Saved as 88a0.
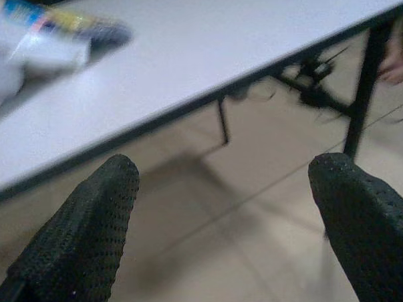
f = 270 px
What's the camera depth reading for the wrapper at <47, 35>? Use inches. 11.6
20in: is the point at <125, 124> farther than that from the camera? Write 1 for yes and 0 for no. 0
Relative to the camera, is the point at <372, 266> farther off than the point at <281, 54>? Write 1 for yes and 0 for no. 0
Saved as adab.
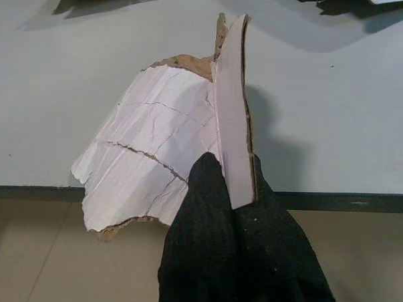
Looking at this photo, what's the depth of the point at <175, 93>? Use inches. 5.1
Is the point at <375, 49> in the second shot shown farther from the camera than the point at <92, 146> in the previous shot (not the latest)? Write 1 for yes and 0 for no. 0
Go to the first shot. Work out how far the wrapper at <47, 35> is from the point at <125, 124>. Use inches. 6.7
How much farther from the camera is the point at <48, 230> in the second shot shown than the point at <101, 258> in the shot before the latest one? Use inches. 30.1
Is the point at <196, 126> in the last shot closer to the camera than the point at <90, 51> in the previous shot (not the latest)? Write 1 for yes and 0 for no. 1
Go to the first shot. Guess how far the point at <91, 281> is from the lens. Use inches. 2.6
